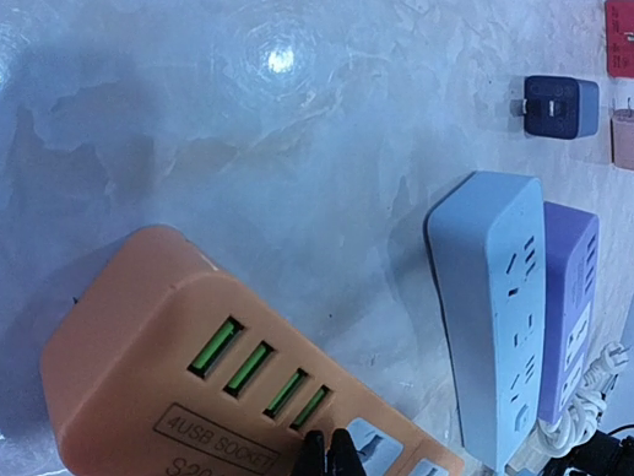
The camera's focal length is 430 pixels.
> Should you shift left or right to be lined up with the purple power strip at 572,230?
right
> Quick one: fingertip distance to the orange socket strip at 185,393?
approx. 1.6 inches
> How far ahead of the fingertips is the purple power strip at 572,230, measured along the gripper's pointing direction?
approx. 4.3 inches
